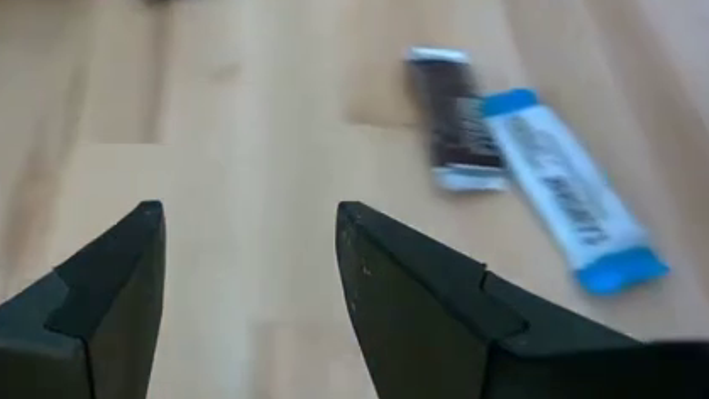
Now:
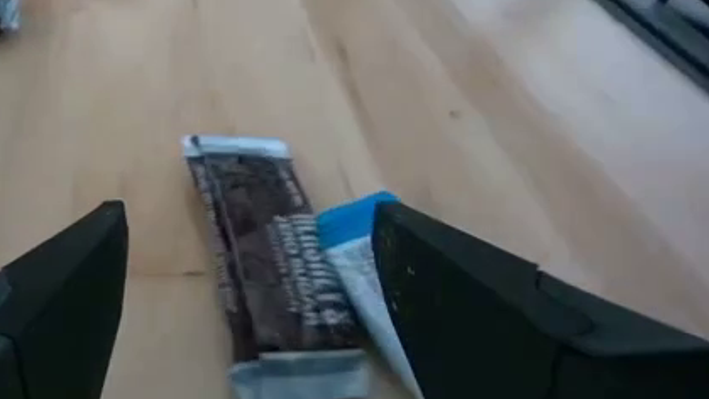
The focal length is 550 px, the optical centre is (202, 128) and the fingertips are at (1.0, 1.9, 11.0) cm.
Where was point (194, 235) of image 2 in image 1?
[407, 103]
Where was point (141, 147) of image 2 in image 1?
[376, 50]
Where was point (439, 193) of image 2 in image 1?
[559, 87]
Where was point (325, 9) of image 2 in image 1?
out of view
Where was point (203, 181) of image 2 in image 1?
[417, 75]
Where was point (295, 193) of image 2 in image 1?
[468, 85]
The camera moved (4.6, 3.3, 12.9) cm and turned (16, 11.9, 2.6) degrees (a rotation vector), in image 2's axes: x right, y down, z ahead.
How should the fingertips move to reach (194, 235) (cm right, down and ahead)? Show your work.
In image 1: (407, 103)
Lens distortion: small
With the camera's turn undone = (407, 103) rotated by (-16, -11.9, -2.6) degrees = (289, 250)
Shift in x = 289 - 194 = 95 px
Pixels from centre = 289 - 202 = 87 px
Depth = (focal length * move right - pixels from centre * move ahead) / shift = (550 * 4.6 - 87 * 12.9) / 95 = (2530 - 1122.3) / 95 = 1407.7 / 95 = 14.8 cm
Right of the camera = (x - centre x) * depth / focal length = (194 - 202) * 14.8 / 550 = -0.2 cm
Down from the camera = (y - centre y) * depth / focal length = (235 - 128) * 14.8 / 550 = 2.9 cm
Offset = (right, down, depth) - fingertips = (-0.2, 2.9, 14.8) - (1.0, 1.9, 11.0) = (-1.2, 1.0, 3.8) cm
Would closing now pinch that exact spot? no
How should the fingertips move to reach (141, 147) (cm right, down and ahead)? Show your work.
In image 1: (376, 50)
Lens distortion: small
With the camera's turn undone = (376, 50) rotated by (-16, -11.9, -2.6) degrees = (256, 200)
Shift in x = 256 - 141 = 115 px
Pixels from centre = 256 - 202 = 54 px
Depth = (focal length * move right - pixels from centre * move ahead) / shift = (550 * 4.6 - 54 * 12.9) / 115 = (2530 - 696.6) / 115 = 1833.4 / 115 = 15.9 cm
Right of the camera = (x - centre x) * depth / focal length = (141 - 202) * 15.9 / 550 = -1.8 cm
Down from the camera = (y - centre y) * depth / focal length = (147 - 128) * 15.9 / 550 = 0.5 cm
Offset = (right, down, depth) - fingertips = (-1.8, 0.5, 15.9) - (1.0, 1.9, 11.0) = (-2.8, -1.4, 4.9) cm
Would closing now pinch that exact spot? no
